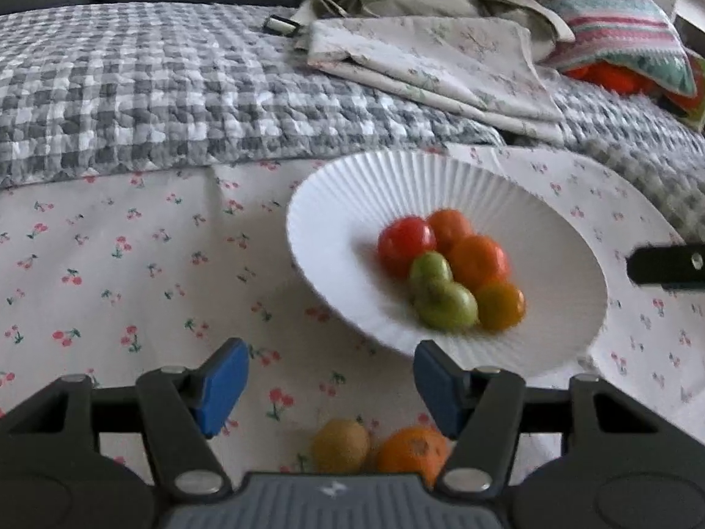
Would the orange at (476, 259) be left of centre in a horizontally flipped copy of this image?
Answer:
yes
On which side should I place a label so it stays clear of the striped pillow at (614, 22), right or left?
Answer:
left
